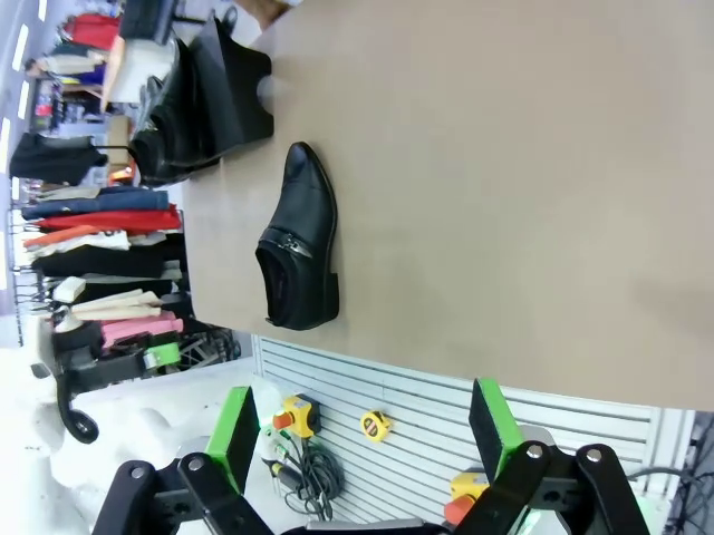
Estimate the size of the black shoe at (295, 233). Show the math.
Physical size ≈ 27.4 cm
Endpoints: (293, 144), (298, 329)
Apparent size = √((298 - 293)² + (329 - 144)²) = 185 px
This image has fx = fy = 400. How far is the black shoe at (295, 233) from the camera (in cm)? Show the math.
Depth = focal length · physical size / apparent size = 400 · 27.4 / 185 = 59.2 cm
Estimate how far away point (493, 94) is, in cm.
36.9
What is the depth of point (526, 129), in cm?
35.1
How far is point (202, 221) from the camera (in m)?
0.957
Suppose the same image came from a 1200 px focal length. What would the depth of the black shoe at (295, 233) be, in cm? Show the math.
Depth = focal length · physical size / apparent size = 1200 · 27.4 / 185 = 177.7 cm
